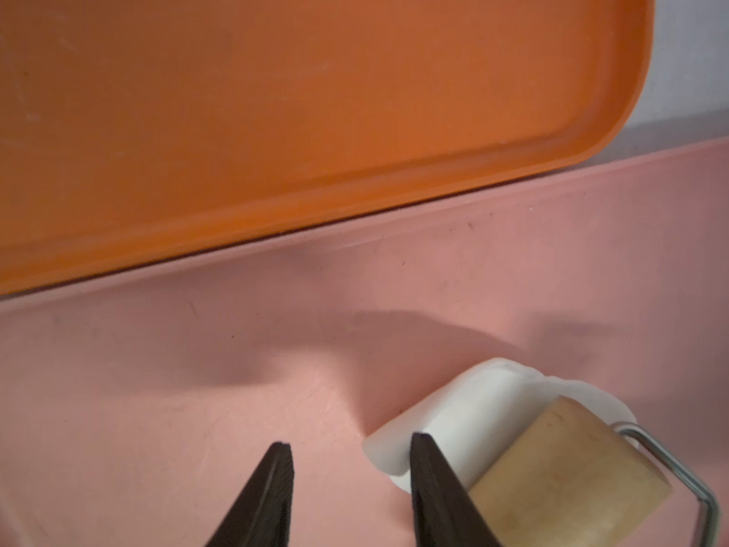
### Along the approach vector, what's the offset from the TCP to the orange tray at x=96, y=138 in inches? Just the number.
1.4

### How much reach is still needed along the approach axis to get level with the pink tray at x=86, y=411 in inches? Just the number.
0.5

### Please give the horizontal and the vertical move that line up the jaws with the orange tray at x=96, y=138. (in inches)
2.7 to the left, 3.2 up

